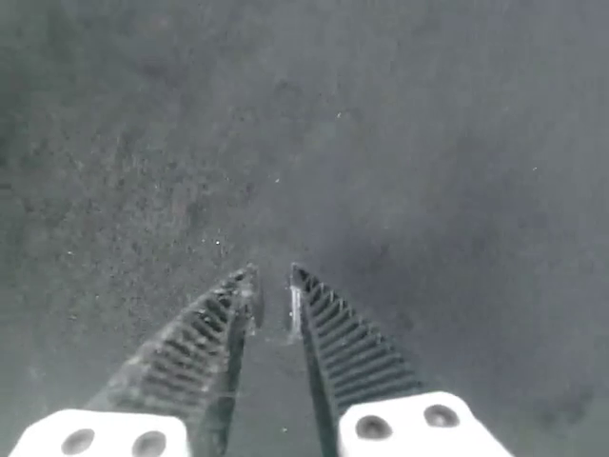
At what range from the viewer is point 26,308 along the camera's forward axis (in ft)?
0.57

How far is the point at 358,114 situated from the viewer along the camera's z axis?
0.667 feet

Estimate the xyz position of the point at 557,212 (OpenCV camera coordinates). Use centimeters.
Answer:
(13.8, -0.5, 23.3)

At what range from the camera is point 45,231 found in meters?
0.17

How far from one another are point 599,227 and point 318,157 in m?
0.17

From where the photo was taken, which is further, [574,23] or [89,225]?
[574,23]

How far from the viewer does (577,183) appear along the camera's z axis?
235 millimetres

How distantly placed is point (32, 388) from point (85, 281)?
4.8 cm

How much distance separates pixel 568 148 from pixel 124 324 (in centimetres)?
23.9

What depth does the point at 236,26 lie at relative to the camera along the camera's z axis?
18.8 cm

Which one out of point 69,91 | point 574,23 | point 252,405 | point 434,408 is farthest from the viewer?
point 574,23

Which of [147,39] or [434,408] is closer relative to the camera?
[434,408]

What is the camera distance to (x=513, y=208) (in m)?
0.23

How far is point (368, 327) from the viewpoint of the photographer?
102 mm

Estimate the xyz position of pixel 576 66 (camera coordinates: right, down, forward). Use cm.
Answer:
(14.8, -8.3, 23.1)

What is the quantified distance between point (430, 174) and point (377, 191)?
2.9 cm

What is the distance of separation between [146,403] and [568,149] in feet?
0.79

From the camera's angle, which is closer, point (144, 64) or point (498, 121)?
point (144, 64)

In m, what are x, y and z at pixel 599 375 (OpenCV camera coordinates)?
(0.171, 0.088, 0.246)

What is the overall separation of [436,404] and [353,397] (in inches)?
0.59

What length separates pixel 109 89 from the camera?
177mm

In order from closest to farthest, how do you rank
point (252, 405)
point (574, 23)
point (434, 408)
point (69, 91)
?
1. point (434, 408)
2. point (69, 91)
3. point (252, 405)
4. point (574, 23)

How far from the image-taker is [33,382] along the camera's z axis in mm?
176
